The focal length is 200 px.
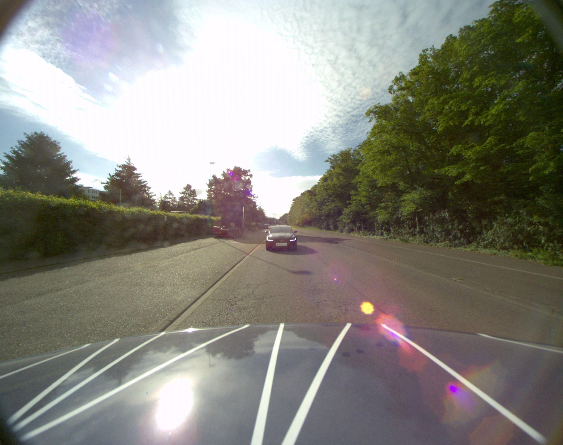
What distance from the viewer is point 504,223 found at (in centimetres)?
969

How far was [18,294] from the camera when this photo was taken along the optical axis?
4.27 meters

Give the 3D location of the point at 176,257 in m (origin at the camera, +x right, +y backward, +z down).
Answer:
(-4.95, -9.28, 1.52)

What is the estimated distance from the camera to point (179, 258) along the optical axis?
9.13m

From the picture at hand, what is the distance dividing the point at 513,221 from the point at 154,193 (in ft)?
139

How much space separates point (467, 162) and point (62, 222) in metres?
17.6

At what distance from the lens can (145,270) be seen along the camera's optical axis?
6700mm

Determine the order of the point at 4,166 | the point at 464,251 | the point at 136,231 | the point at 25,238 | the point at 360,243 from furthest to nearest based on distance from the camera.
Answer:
the point at 4,166
the point at 360,243
the point at 136,231
the point at 464,251
the point at 25,238

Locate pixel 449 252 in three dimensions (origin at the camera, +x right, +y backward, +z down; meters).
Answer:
(8.81, -10.42, 1.45)

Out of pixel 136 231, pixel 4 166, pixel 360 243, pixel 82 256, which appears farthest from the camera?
pixel 4 166

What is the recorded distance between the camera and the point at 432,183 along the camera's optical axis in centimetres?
1332

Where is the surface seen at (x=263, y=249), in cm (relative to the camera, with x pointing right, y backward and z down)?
(-129, -1344, 165)

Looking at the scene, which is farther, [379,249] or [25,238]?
[379,249]

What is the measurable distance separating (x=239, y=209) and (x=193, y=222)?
5550mm

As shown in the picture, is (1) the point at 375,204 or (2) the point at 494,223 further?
(1) the point at 375,204

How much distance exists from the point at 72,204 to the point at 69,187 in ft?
92.0

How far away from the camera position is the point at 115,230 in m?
10.6

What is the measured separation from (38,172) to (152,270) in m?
33.3

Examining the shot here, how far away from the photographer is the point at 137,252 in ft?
32.5

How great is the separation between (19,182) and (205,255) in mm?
31727

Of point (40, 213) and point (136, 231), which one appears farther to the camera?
point (136, 231)

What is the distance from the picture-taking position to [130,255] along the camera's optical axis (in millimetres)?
9167

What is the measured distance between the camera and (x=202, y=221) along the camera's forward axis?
22.0m
